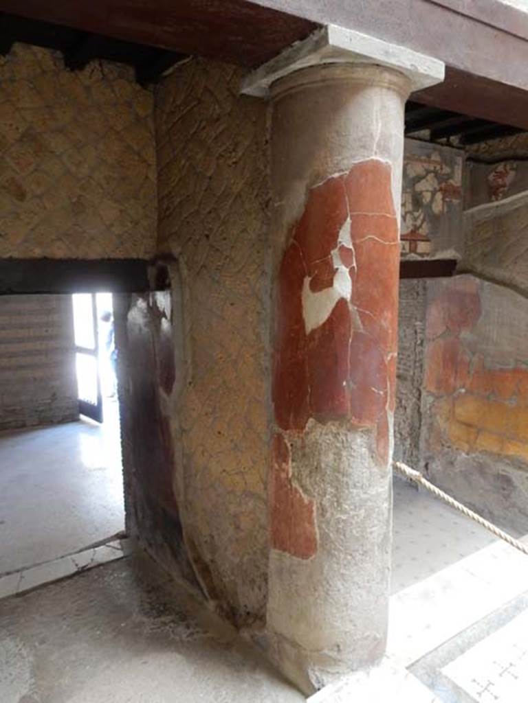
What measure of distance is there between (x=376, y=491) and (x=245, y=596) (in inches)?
24.2

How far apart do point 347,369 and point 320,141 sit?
50cm

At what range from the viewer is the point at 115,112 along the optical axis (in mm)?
1671

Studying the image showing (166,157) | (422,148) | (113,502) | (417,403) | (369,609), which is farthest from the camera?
(113,502)

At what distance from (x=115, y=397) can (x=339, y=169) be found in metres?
5.70

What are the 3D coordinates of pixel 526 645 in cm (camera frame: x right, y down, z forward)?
(72, 80, 141)

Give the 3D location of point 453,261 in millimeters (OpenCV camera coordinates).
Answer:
(968, -462, 2641)

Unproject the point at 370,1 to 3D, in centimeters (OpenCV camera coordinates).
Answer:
(20, -67, 99)

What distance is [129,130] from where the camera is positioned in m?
1.71

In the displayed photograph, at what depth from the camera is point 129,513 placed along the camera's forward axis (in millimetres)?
2344

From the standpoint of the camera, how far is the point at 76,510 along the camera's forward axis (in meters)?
3.40

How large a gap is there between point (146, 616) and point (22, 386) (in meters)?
4.06

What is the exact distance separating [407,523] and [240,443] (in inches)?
63.5

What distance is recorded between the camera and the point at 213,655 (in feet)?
5.06

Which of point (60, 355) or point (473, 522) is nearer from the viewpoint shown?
point (473, 522)

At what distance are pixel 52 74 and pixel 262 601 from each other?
1.67 meters

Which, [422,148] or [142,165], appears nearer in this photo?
[142,165]

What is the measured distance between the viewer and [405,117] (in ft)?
6.72

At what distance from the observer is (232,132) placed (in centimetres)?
137

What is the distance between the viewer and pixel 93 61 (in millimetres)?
1604

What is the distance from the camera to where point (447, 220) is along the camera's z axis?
2.53 metres

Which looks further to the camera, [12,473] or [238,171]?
[12,473]

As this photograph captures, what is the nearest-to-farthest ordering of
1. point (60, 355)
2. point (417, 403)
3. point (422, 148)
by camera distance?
point (422, 148)
point (417, 403)
point (60, 355)
